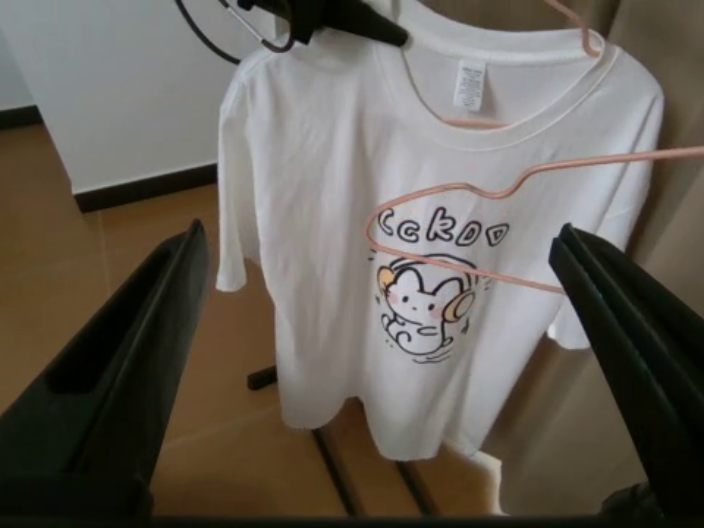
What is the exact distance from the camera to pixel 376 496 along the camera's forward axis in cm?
111.8

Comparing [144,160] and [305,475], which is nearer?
[305,475]

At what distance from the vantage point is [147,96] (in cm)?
148.9

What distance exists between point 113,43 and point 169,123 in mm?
292

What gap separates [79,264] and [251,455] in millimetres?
841

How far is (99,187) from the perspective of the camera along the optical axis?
5.292ft

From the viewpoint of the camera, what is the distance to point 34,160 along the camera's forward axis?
1.837m

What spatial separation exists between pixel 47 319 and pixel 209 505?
0.729m

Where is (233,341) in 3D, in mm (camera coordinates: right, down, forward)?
(-348, 228, 1391)

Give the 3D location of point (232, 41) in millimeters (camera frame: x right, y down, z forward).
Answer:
(-376, -700, 1472)

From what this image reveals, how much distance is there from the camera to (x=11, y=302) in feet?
4.478

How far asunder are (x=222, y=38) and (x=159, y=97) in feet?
0.914

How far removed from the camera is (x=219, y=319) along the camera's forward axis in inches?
56.77

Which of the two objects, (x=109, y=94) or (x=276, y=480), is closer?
(x=276, y=480)

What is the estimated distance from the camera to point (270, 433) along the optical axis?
1.205 metres

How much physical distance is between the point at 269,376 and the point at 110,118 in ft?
3.169

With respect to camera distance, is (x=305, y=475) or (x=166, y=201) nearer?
(x=305, y=475)

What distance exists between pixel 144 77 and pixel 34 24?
30.2 centimetres

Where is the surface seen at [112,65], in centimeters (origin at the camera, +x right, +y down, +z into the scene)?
(-71.7, -59.5, 139.0)

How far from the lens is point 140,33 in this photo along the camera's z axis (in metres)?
1.366

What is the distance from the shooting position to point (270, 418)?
48.54 inches
